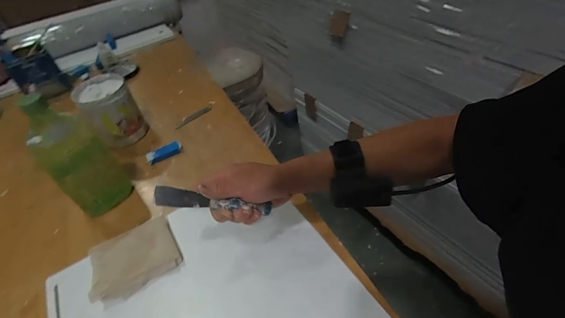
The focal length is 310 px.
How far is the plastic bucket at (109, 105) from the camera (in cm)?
63.6
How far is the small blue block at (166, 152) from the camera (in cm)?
61.1
